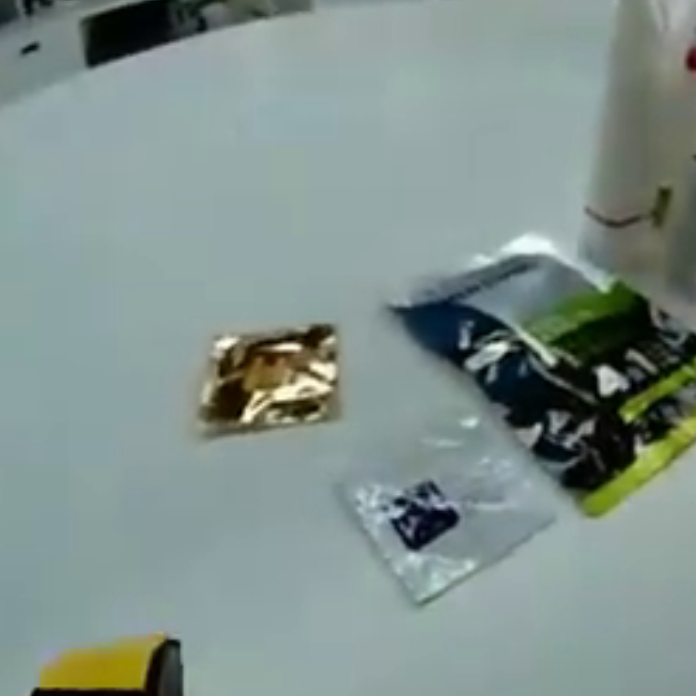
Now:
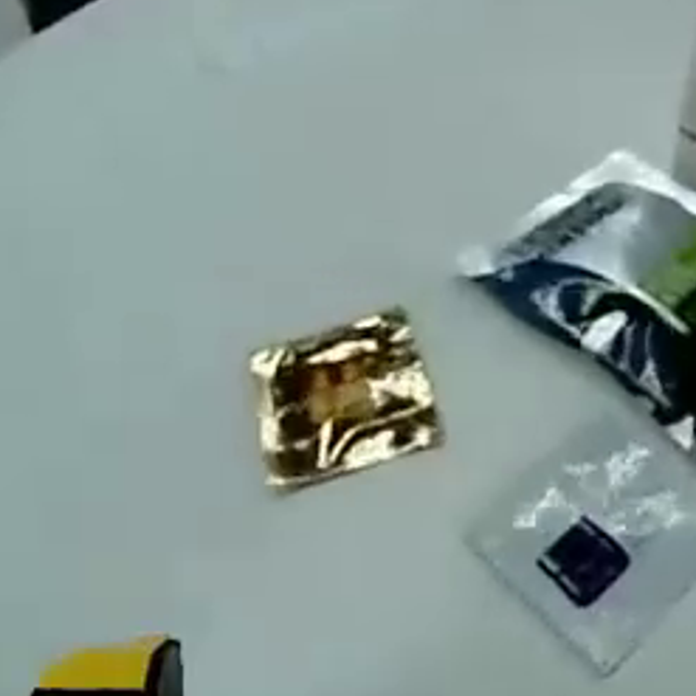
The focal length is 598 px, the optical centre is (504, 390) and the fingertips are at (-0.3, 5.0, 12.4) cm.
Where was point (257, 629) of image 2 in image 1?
[158, 533]
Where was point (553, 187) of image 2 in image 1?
[480, 249]
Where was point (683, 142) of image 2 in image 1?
[588, 221]
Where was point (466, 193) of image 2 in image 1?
[413, 236]
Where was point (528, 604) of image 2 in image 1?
[371, 542]
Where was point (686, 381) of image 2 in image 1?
[543, 400]
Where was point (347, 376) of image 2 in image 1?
[278, 362]
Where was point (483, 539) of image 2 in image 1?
[348, 490]
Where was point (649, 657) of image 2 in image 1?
[462, 598]
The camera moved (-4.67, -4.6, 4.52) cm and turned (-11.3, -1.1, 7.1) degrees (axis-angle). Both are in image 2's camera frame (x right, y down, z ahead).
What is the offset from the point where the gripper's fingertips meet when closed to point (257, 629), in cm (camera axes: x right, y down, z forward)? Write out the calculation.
In image 1: (158, 533)
Lens distortion: large, but it mostly cancels out here
With the camera's turn undone = (158, 533) rotated by (11.3, 1.1, -7.1) degrees = (196, 451)
Shift in y = 451 − 629 = -178 px
Pixels from centre = 451 − 390 = 61 px
Depth = (focal length × move down − pixels from centre × move ahead) ÷ shift = (598 × (-4.6) − 61 × 4.52) ÷ (-178) = (-2750.8 − 275.72) ÷ (-178) = -3026.52 ÷ (-178) = 17.0 cm
Right of the camera ≈ -8.0 cm
Down from the camera ≈ 7.7 cm
From the fingertips = (right, down, depth) − fingertips = (-8.0, 7.7, 17.0) − (-0.3, 5.0, 12.4) = (-7.7, 2.7, 4.6) cm
Between the fingers? no
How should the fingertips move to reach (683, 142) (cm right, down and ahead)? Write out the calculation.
In image 1: (588, 221)
Lens distortion: too large to triangulate
Estimated depth ≈ 25.2 cm
Right of the camera ≈ 8.3 cm
Down from the camera ≈ -11.5 cm
From the fingertips = (right, down, depth) − fingertips = (8.3, -11.5, 25.2) − (-0.3, 5.0, 12.4) = (8.6, -16.5, 12.8) cm
Between the fingers? no
